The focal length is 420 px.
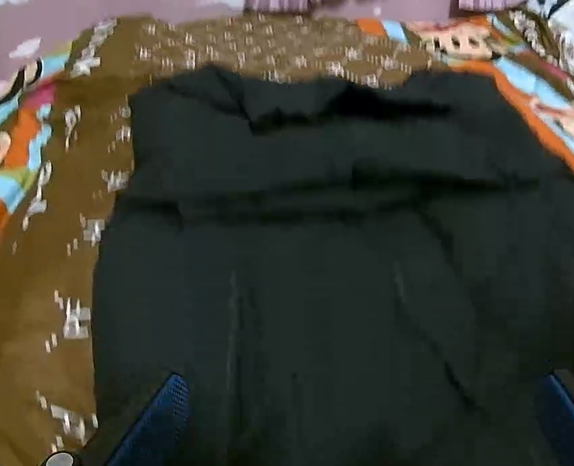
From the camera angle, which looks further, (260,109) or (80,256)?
(260,109)

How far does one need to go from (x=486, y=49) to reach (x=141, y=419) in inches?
51.34

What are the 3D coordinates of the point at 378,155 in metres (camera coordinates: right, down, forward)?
(0.080, -0.069, 0.356)

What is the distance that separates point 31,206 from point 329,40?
25.79 inches

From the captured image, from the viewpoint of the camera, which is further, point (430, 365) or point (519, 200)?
point (519, 200)

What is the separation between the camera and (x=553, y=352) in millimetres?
246

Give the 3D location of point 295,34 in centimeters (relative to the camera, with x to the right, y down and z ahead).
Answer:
(0.5, -51.9, 99.8)

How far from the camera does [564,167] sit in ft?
1.320

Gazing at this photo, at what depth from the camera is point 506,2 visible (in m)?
1.207

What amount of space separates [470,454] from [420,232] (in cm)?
20.1

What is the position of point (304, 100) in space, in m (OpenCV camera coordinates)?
(0.016, -0.145, 0.439)

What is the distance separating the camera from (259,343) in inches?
10.04

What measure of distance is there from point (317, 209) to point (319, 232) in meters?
0.023

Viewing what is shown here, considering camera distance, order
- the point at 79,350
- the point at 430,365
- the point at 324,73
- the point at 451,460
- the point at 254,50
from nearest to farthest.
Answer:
the point at 451,460
the point at 430,365
the point at 79,350
the point at 324,73
the point at 254,50

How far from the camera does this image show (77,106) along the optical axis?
693mm

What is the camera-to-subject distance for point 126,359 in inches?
9.45

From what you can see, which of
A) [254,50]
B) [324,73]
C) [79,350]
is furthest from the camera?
[254,50]

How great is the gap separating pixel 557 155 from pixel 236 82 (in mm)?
400

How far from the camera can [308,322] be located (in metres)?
0.270

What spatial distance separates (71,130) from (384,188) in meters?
0.549

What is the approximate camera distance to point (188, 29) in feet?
3.242

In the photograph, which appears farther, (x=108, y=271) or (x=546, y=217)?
(x=546, y=217)

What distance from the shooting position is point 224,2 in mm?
1157
